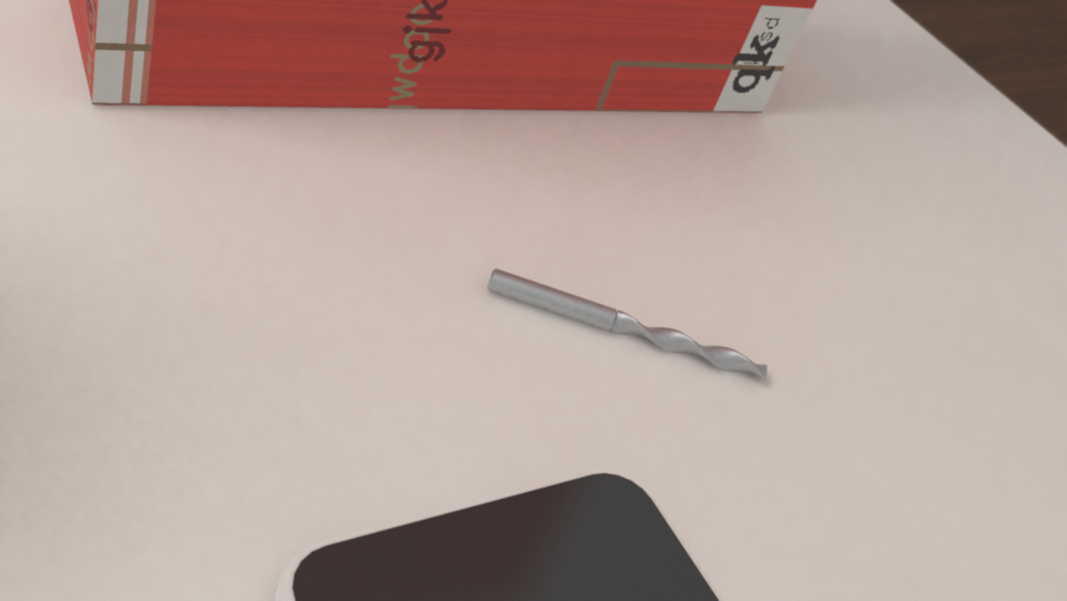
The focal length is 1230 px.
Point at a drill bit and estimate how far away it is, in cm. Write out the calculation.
Pixel: (616, 321)
Opposite edges: (490, 278), (766, 372)
Apparent size = √((766 - 490)² + (372 - 278)²) = 292 px
Physical size ≈ 6.7 cm
Distance = focal length · physical size / apparent size = 1230 · 6.7 / 292 = 28.2 cm
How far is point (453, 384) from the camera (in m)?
0.26
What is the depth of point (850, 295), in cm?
32.0
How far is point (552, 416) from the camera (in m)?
0.26
